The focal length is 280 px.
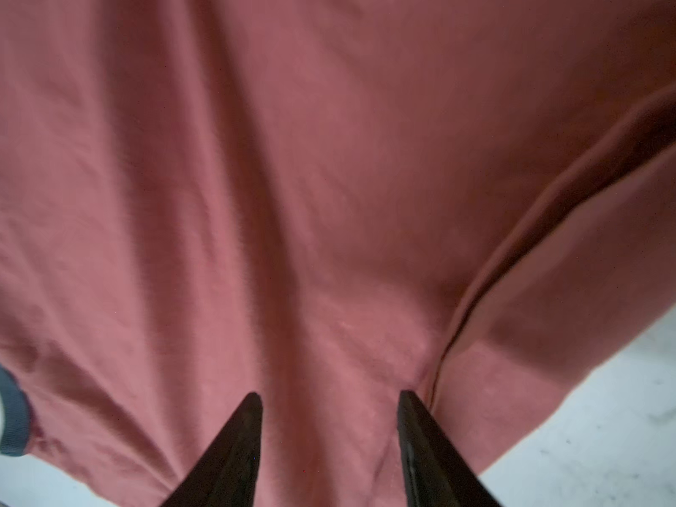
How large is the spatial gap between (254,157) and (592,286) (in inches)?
5.02

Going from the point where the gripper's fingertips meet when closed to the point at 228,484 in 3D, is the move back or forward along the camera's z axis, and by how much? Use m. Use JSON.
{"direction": "back", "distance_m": 0.025}

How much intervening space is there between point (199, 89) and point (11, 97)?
108mm

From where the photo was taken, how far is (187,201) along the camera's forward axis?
0.403ft

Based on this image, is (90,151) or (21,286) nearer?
(90,151)

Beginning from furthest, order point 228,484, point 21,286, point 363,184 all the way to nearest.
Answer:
1. point 21,286
2. point 363,184
3. point 228,484

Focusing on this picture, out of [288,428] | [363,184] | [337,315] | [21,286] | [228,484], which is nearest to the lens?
[228,484]

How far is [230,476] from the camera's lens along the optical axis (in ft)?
0.236

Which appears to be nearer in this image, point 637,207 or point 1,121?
point 637,207

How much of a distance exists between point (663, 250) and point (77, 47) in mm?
226

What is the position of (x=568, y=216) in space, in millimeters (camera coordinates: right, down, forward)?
(74, -11, 94)

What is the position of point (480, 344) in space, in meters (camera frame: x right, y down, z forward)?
(0.055, 0.033, 0.113)

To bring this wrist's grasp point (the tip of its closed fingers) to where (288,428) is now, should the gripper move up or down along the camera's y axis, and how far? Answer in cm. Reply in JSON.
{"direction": "down", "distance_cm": 3.5}

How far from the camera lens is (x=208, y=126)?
0.110 meters

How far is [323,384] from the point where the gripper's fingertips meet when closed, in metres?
0.046

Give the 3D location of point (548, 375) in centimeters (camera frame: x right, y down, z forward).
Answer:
(7.9, 4.3, 11.1)

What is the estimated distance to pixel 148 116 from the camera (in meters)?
0.115

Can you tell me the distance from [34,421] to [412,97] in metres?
0.341

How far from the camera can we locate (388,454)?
143mm

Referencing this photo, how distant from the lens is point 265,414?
0.464 ft

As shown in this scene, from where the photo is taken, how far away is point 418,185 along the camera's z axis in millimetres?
102

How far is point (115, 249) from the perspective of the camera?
5.53 inches

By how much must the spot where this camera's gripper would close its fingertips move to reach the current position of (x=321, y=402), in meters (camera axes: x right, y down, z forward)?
(-0.004, 0.021, 0.048)

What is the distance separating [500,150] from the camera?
0.093 metres

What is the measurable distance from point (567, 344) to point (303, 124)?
122mm

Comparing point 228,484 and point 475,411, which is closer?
point 228,484
